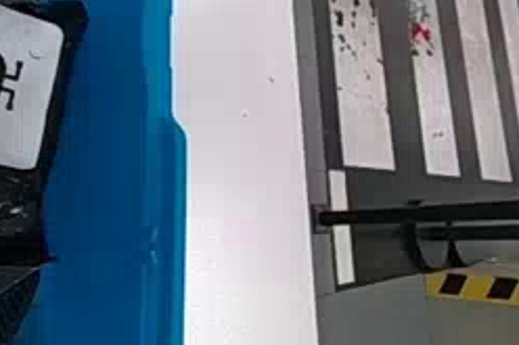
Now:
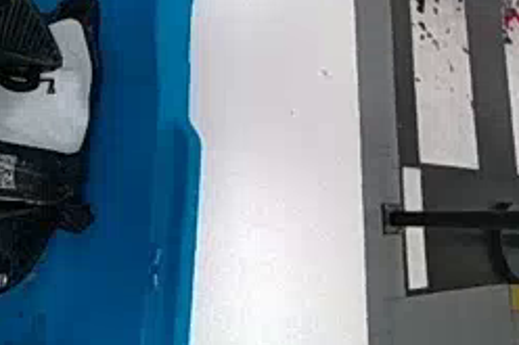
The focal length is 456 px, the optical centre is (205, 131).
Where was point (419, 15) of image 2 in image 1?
[339, 28]
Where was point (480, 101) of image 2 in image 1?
[393, 107]
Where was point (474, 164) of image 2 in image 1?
[390, 165]
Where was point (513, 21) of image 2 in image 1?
[419, 35]
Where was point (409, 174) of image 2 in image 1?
[334, 176]
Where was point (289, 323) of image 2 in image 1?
[250, 303]
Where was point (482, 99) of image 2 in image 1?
[395, 105]
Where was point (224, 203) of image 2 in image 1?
[191, 197]
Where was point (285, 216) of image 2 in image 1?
[243, 207]
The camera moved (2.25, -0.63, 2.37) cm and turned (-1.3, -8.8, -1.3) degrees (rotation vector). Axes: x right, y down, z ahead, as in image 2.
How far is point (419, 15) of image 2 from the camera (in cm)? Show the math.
Match in image 1: (339, 28)
Lens distortion: small
Corrected for the turn = (339, 28) rotated by (1.3, 8.8, 1.3) degrees = (423, 15)
Shift in x = 423 - 419 = 4 px, too small to triangulate
Depth ≈ 176.3 cm
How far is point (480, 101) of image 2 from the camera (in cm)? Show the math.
Match in image 1: (393, 107)
Lens distortion: small
Corrected for the turn = (393, 107) rotated by (1.3, 8.8, 1.3) degrees = (482, 100)
Shift in x = 482 - 480 = 2 px, too small to triangulate
Depth ≈ 191.9 cm
